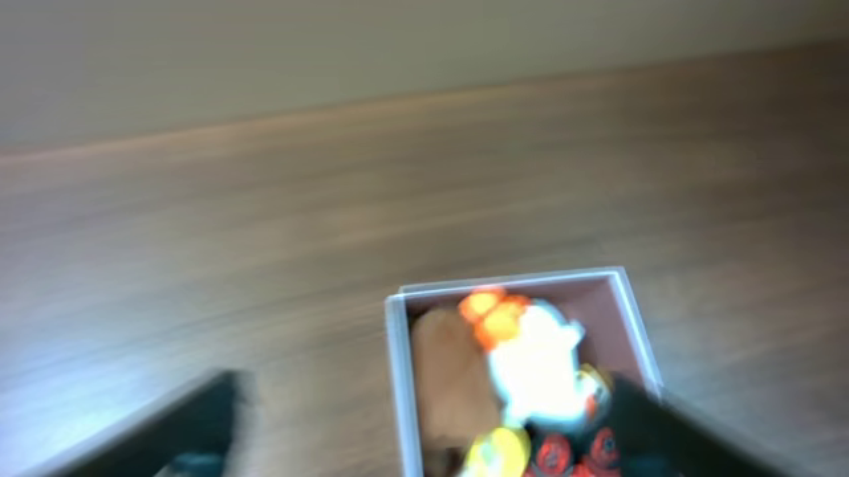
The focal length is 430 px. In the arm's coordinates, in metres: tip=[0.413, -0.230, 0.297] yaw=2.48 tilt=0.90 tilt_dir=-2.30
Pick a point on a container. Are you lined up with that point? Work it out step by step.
Container: at (590, 293)
Where the gripper would land if it went straight down: (389, 430)
Offset right in the picture ≈ 0.173 m
Offset up in the picture ≈ 0.112 m
Picture right, in the arm's axes = (cos(yaw), sin(yaw)) = (cos(2.48), sin(2.48)) = (-0.789, 0.614)
Picture up, in the arm's axes = (-sin(yaw), cos(yaw)) = (-0.614, -0.789)
Move = offset right × picture right + offset up × picture up = 0.173 × (-0.789, 0.614) + 0.112 × (-0.614, -0.789) = (-0.205, 0.018) m
Target = tip + move = (0.413, -0.230) + (-0.205, 0.018) = (0.208, -0.212) m
Length of the move = √((-0.205)² + 0.018²) = 0.206 m
Lined up (within 0.02 m)? 0.206 ≥ 0.02, so no
